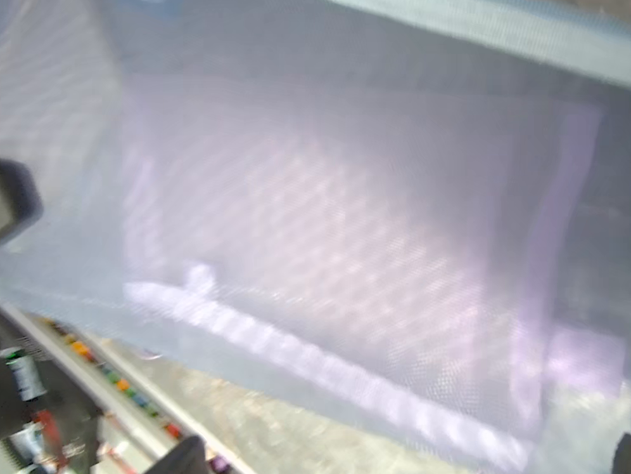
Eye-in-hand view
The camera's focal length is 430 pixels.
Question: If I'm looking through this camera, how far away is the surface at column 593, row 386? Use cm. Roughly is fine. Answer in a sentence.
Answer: The depth is 13 cm.

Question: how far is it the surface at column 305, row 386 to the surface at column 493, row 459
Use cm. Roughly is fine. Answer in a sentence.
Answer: That's roughly 10 cm.

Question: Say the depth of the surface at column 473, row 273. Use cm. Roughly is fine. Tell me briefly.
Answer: Maybe 15 cm.

